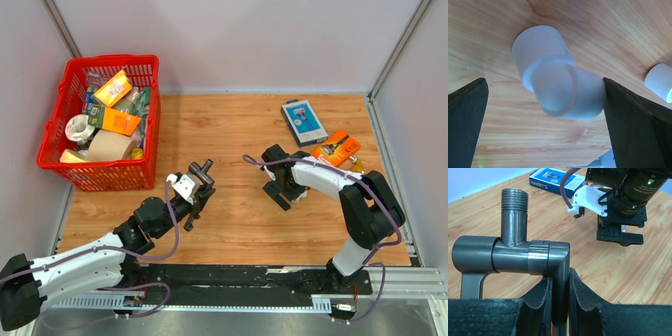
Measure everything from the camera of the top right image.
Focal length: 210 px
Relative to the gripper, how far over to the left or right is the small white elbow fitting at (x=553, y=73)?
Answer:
right by 0.012 meters
